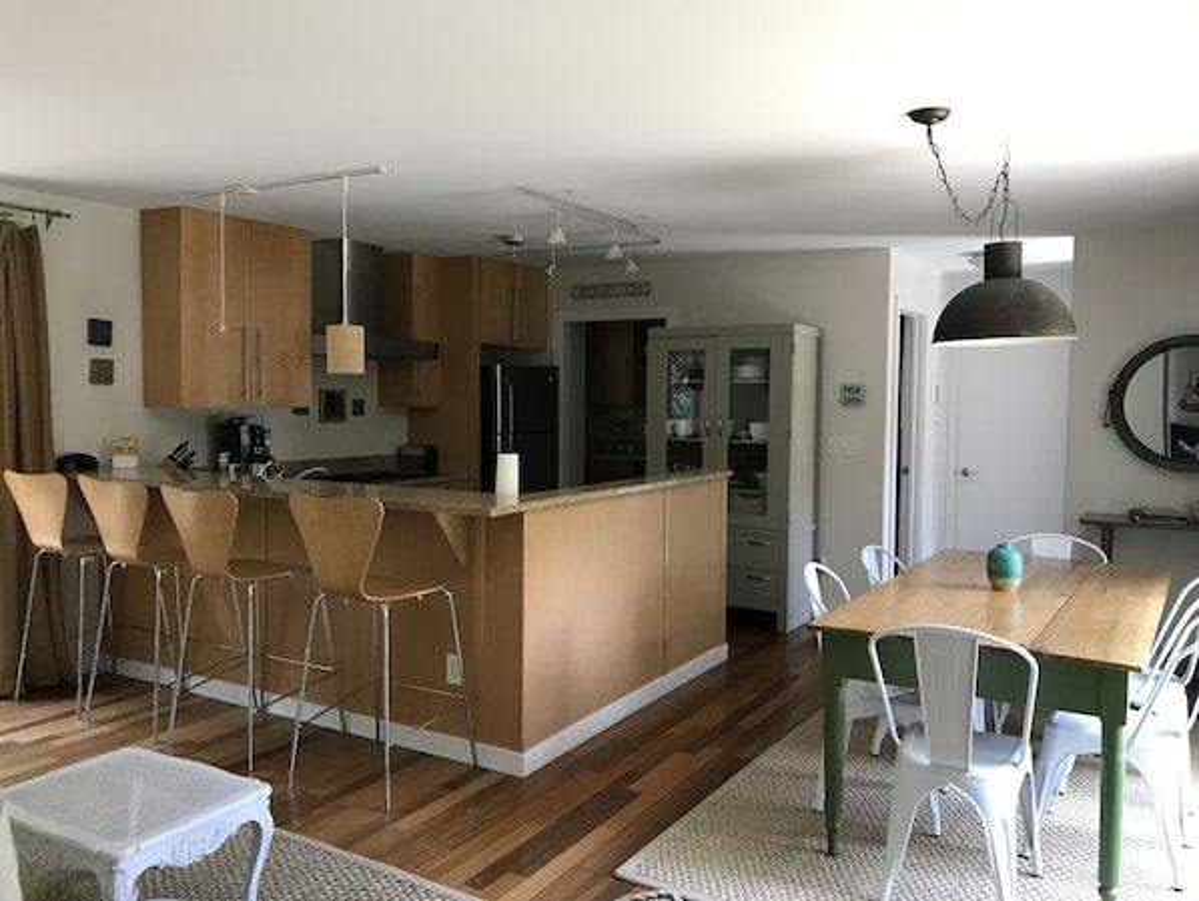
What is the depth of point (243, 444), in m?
5.305
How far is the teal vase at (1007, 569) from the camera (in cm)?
345.4
